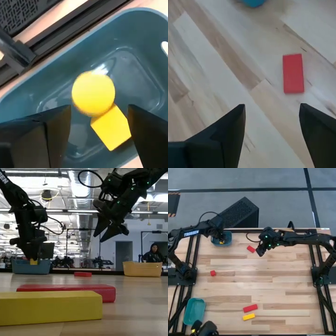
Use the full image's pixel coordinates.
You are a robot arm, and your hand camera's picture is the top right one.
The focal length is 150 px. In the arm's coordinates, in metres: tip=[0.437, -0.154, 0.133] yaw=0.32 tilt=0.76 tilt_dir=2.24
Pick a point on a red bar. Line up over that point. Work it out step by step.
Red bar: at (293, 73)
Spot straight below the gripper: (292, 125)
Offset right in the picture ~ 0.009 m
Offset up in the picture ~ 0.075 m
Picture right, in the arm's axes = (cos(yaw), sin(yaw)) = (cos(0.32), sin(0.32)) = (0.949, 0.315)
Picture up, in the arm's axes = (-sin(yaw), cos(yaw)) = (-0.315, 0.949)
Move = offset right * picture right + offset up * picture up = 0.009 * (0.949, 0.315) + 0.075 * (-0.315, 0.949) = (-0.015, 0.074) m
New position = tip + move = (0.437, -0.154) + (-0.015, 0.074) = (0.422, -0.080) m
Length of the move = sqrt((-0.015)**2 + 0.074**2) = 0.076 m
Lined up to begin with (within 0.02 m)? 0.076 >= 0.02, so no
